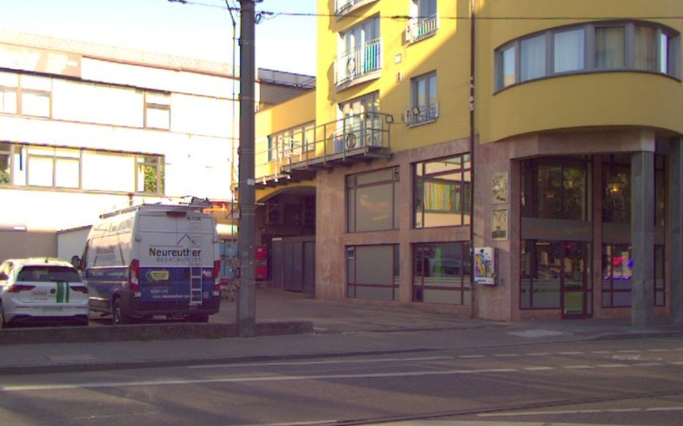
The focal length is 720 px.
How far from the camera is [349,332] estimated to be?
19.9 meters

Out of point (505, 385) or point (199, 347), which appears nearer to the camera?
point (505, 385)

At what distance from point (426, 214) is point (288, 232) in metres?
13.5

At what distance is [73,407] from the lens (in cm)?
996

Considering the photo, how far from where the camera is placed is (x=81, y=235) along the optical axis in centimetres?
3163

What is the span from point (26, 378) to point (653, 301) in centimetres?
2014

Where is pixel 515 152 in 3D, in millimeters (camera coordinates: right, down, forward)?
(4758, -1591, 20998)

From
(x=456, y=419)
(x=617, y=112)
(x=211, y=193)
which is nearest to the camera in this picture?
(x=456, y=419)

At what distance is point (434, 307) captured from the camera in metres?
23.6

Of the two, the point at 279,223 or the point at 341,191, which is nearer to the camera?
the point at 341,191

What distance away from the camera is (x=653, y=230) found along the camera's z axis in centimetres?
2499

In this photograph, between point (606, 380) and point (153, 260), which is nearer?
point (606, 380)

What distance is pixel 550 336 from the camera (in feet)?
62.0

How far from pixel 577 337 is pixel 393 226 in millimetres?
8361

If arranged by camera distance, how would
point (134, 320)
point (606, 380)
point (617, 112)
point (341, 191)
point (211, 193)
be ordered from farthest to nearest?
1. point (211, 193)
2. point (341, 191)
3. point (617, 112)
4. point (134, 320)
5. point (606, 380)

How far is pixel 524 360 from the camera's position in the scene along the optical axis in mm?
15061

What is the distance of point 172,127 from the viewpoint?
3449 centimetres

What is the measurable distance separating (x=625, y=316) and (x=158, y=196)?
2107 cm

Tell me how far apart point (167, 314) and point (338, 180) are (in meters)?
14.3

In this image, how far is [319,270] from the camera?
29.0 metres

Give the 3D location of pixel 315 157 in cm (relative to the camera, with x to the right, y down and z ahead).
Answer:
(-111, -216, 2935)

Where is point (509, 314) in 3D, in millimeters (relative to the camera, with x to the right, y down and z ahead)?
(4665, 2790, 21014)

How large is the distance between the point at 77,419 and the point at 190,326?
5.75 m
